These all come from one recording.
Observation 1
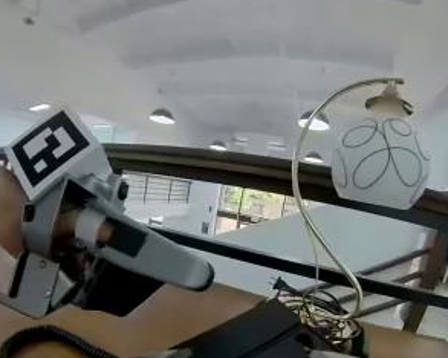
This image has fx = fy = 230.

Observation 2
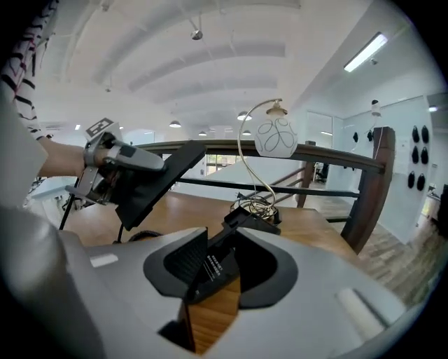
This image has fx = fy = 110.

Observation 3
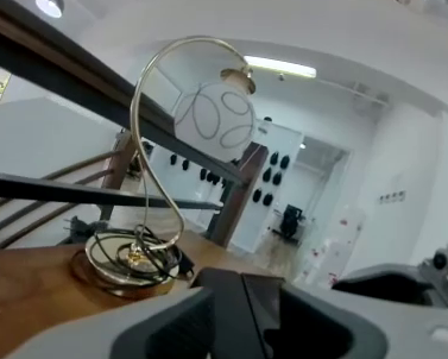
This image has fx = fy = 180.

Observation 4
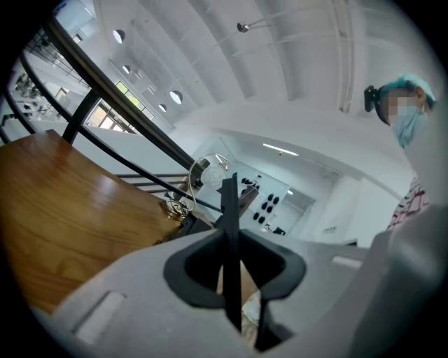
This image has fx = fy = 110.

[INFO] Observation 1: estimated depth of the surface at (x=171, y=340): 0.26 m
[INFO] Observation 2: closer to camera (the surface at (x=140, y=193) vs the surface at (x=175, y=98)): The surface at (x=140, y=193)
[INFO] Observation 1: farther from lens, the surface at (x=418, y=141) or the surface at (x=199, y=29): The surface at (x=199, y=29)
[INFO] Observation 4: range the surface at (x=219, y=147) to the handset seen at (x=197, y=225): 3.86 m
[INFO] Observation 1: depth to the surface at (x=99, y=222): 0.16 m
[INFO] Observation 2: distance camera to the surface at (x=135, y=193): 0.15 m
